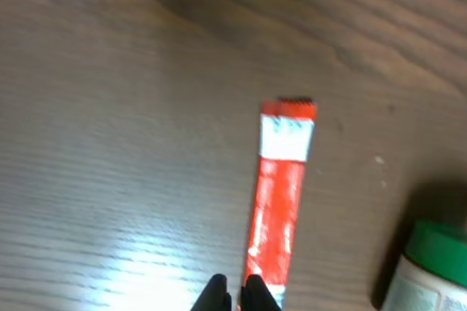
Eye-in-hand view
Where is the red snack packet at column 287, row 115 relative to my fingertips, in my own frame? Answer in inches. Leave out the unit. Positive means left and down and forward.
-1.4, -0.3, 5.4
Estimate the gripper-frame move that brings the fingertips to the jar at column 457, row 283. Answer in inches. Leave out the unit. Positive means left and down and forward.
-5.3, 3.0, 3.2
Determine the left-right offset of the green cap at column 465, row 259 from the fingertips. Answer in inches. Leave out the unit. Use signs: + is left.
-5.4
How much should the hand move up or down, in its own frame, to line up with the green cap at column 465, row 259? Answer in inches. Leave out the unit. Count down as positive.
2.5
